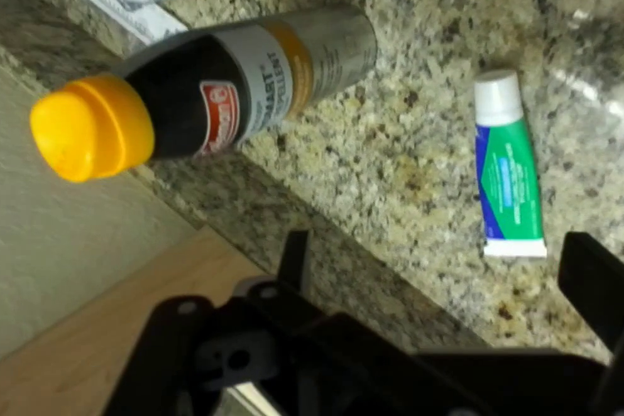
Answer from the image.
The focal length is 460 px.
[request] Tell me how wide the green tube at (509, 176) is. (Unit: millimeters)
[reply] 32 mm.
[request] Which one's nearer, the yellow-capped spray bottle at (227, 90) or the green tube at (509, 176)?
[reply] The yellow-capped spray bottle.
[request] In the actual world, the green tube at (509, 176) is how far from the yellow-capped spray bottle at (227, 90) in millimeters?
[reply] 166 mm.
